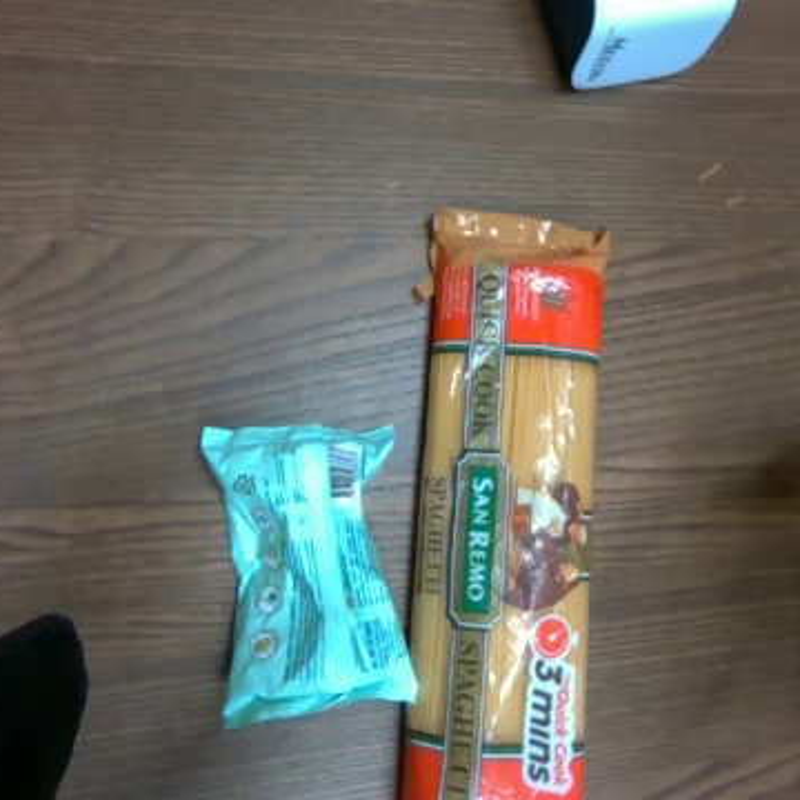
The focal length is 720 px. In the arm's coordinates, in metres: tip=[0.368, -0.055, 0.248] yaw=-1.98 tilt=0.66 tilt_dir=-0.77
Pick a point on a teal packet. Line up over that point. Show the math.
Teal packet: at (321, 645)
Spot straight below the gripper: (306, 559)
Gap right in the picture ≈ 0.007 m
Gap up in the picture ≈ -0.036 m
Picture right, in the arm's axes = (cos(yaw), sin(yaw)) = (cos(-1.98), sin(-1.98)) = (-0.398, -0.917)
Picture up, in the arm's axes = (-sin(yaw), cos(yaw)) = (0.917, -0.398)
Move = gap right × picture right + gap up × picture up = 0.007 × (-0.398, -0.917) + (-0.036) × (0.917, -0.398) = (-0.036, 0.008) m
Target = tip + move = (0.368, -0.055) + (-0.036, 0.008) = (0.332, -0.047) m
Distance to move = √((-0.036)² + 0.008²) = 0.037 m
Lined up before moving (within 0.02 m)? 0.037 ≥ 0.02, so no
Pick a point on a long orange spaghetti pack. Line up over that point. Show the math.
Long orange spaghetti pack: at (518, 265)
Spot straight below the gripper: (306, 559)
Gap right in the picture ≈ 0.095 m
Gap up in the picture ≈ 0.140 m
Picture right, in the arm's axes = (cos(yaw), sin(yaw)) = (cos(-1.98), sin(-1.98)) = (-0.398, -0.917)
Picture up, in the arm's axes = (-sin(yaw), cos(yaw)) = (0.917, -0.398)
Move = gap right × picture right + gap up × picture up = 0.095 × (-0.398, -0.917) + 0.140 × (0.917, -0.398) = (0.091, -0.143) m
Target = tip + move = (0.368, -0.055) + (0.091, -0.143) = (0.459, -0.198) m
Distance to move = √(0.091² + (-0.143)²) = 0.169 m
Lined up before moving (within 0.02 m)? 0.169 ≥ 0.02, so no
